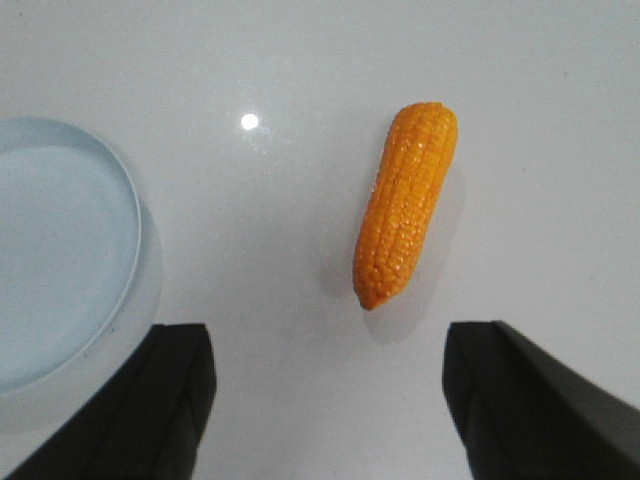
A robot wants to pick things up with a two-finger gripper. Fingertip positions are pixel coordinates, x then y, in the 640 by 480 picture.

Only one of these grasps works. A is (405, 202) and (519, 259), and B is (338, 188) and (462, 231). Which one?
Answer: B

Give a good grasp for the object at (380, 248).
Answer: [[353, 198], [447, 222]]

